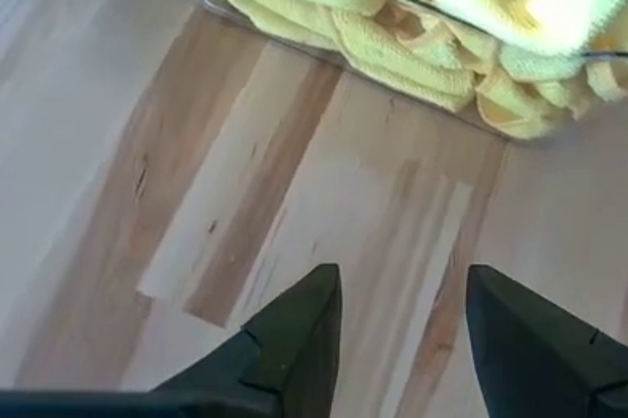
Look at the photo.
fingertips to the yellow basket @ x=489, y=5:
12 centimeters.
